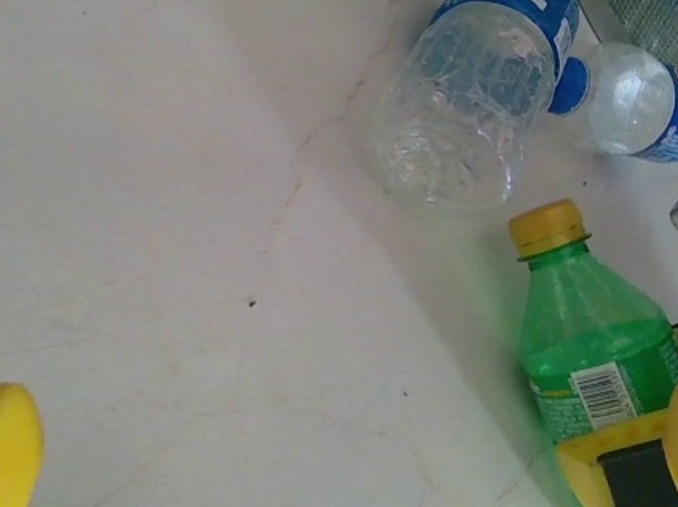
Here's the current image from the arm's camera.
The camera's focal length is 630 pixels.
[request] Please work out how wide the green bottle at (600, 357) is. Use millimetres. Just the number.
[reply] 50
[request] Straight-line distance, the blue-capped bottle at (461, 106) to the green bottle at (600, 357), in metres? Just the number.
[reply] 0.108
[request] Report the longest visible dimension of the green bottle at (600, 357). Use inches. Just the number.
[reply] 3.3
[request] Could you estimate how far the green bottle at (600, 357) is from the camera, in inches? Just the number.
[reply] 9.2
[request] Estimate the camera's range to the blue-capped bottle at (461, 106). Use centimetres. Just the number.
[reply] 22.3
